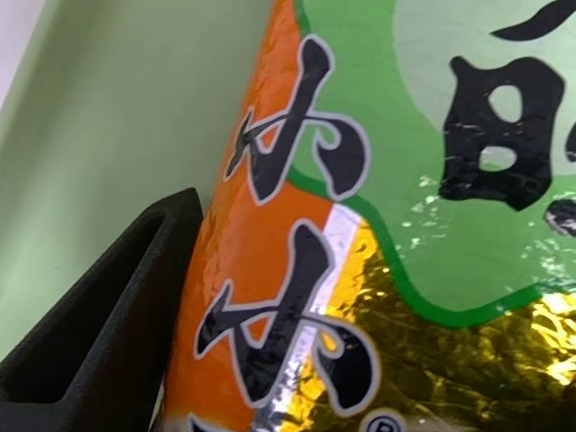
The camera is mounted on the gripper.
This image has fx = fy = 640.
Measure how far the spot at (x=217, y=153) and the spot at (x=414, y=11) are from each other. Measure in inches. Just the number. 2.4
Next: the spot at (x=322, y=58) or the spot at (x=217, y=153), which is closer to the camera? spot at (x=322, y=58)
Estimate depth: the spot at (x=421, y=404). Measure in inches. Just the number. 2.9
What's the distance from my viewpoint to the spot at (x=119, y=368)? Measure in inches. Just the number. 3.4
What's the depth of the spot at (x=408, y=33) in this frame? Measure in inches. Just the number. 3.1
So how far is the spot at (x=119, y=368) from the spot at (x=408, y=33)? Measure in inches. Just the number. 2.2
Range to the spot at (x=485, y=286)? Measure in inches. Just the number. 2.8
